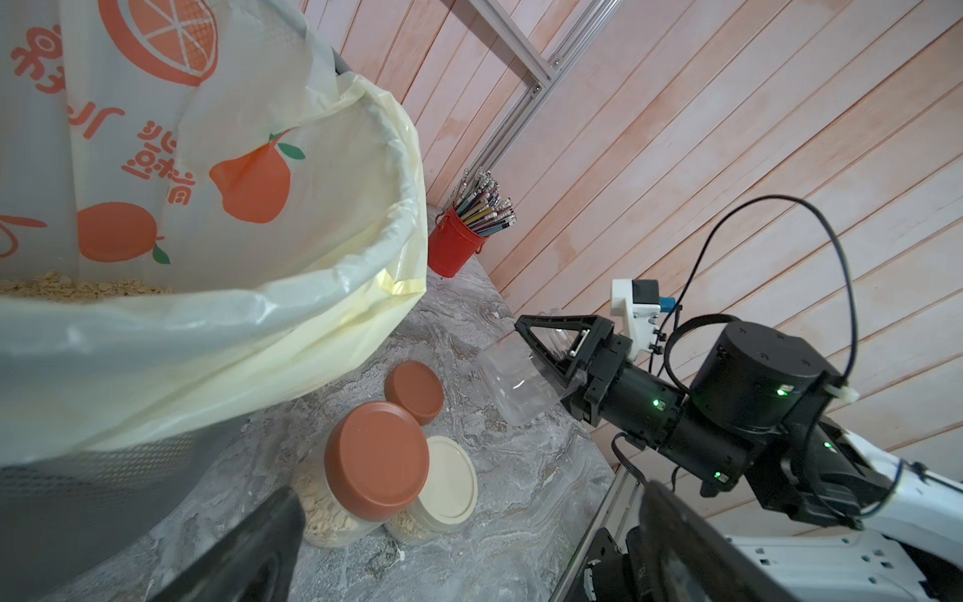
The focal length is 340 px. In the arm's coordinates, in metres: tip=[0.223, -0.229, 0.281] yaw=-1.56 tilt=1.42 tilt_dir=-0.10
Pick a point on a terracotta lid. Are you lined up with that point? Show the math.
Terracotta lid: at (376, 452)
Spot straight below the gripper: below the picture
Gap right in the picture: about 0.026 m
Gap up in the picture: about 0.097 m
Picture right, in the arm's axes = (cos(yaw), sin(yaw)) = (cos(-1.56), sin(-1.56)) = (0.011, -1.000)
Picture up, in the arm's axes = (-sin(yaw), cos(yaw)) = (1.000, 0.011)
Move = gap right * picture right + gap up * picture up = 0.026 * (0.011, -1.000) + 0.097 * (1.000, 0.011) = (0.097, -0.025) m
New position = tip + move = (0.223, -0.229) + (0.097, -0.025) = (0.320, -0.254) m
Length of the move = sqrt(0.097^2 + (-0.025)^2) = 0.100 m
Lined up (within 0.02 m)? 0.100 >= 0.02, so no
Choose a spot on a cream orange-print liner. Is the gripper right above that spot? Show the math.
Cream orange-print liner: at (162, 32)
Spot straight below the gripper: below the picture
Gap right in the picture: about -0.196 m
Gap up in the picture: about 0.189 m
Picture right, in the arm's axes = (cos(yaw), sin(yaw)) = (cos(-1.56), sin(-1.56)) = (0.011, -1.000)
Picture up, in the arm's axes = (-sin(yaw), cos(yaw)) = (1.000, 0.011)
Move = gap right * picture right + gap up * picture up = -0.196 * (0.011, -1.000) + 0.189 * (1.000, 0.011) = (0.187, 0.198) m
New position = tip + move = (0.223, -0.229) + (0.187, 0.198) = (0.410, -0.031) m
Length of the move = sqrt(0.187^2 + 0.198^2) = 0.272 m
Lined up (within 0.02 m)? 0.272 >= 0.02, so no
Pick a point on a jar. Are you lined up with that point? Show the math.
Jar: at (443, 506)
Spot straight below the gripper: below the picture
Gap right in the picture: about 0.114 m
Gap up in the picture: about 0.097 m
Picture right, in the arm's axes = (cos(yaw), sin(yaw)) = (cos(-1.56), sin(-1.56)) = (0.011, -1.000)
Picture up, in the arm's axes = (-sin(yaw), cos(yaw)) = (1.000, 0.011)
Move = gap right * picture right + gap up * picture up = 0.114 * (0.011, -1.000) + 0.097 * (1.000, 0.011) = (0.098, -0.113) m
New position = tip + move = (0.223, -0.229) + (0.098, -0.113) = (0.321, -0.342) m
Length of the move = sqrt(0.098^2 + (-0.113)^2) = 0.150 m
Lined up (within 0.02 m)? 0.150 >= 0.02, so no
